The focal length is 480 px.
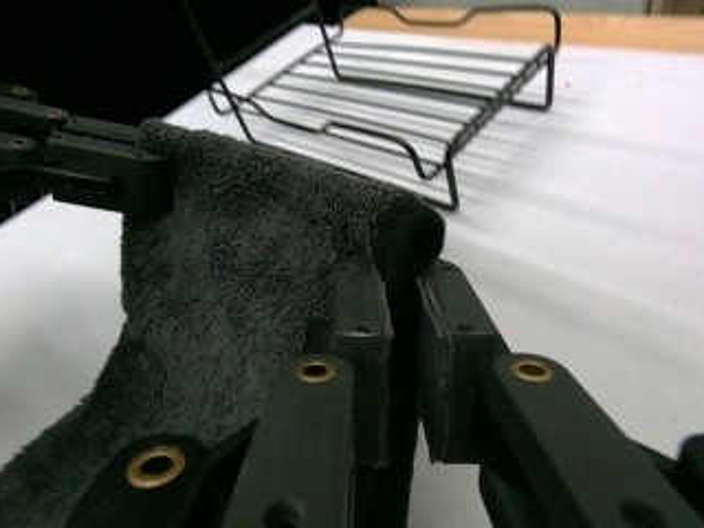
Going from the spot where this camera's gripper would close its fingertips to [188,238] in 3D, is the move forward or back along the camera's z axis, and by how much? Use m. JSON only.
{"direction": "forward", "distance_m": 0.058}

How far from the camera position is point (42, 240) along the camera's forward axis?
372 mm

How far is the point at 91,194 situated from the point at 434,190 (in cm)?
18.4

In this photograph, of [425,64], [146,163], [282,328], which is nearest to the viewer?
[282,328]

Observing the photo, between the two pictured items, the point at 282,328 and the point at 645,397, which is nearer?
the point at 282,328

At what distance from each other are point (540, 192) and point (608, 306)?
8.2cm

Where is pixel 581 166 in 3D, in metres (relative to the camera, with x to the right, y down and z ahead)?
(0.128, -0.055, 0.265)

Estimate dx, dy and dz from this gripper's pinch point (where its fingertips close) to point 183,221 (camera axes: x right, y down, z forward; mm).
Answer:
(-69, -22, 59)

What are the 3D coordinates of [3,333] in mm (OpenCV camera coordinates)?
(-223, 44, 303)

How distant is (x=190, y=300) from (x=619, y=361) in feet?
0.535

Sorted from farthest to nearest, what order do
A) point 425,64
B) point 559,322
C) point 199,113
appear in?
point 199,113 > point 425,64 > point 559,322

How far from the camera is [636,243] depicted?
0.220 metres

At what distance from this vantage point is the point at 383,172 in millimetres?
311

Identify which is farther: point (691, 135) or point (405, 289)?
point (691, 135)

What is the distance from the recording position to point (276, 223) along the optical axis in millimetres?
136

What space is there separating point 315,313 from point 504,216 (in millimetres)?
167

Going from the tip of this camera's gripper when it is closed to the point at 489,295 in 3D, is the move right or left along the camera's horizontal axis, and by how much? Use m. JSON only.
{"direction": "right", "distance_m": 0.055}

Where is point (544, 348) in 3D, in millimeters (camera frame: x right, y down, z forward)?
(79, 35, 196)

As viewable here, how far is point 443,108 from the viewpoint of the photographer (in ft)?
1.128

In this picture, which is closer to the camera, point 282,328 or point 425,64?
point 282,328

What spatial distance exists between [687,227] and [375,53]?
31.6cm

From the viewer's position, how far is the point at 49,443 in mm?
210

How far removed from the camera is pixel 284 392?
64 mm

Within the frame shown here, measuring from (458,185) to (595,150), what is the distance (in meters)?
0.078

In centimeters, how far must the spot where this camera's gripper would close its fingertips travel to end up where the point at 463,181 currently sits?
18.8

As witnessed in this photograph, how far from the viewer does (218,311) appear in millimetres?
160

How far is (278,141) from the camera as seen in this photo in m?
0.378
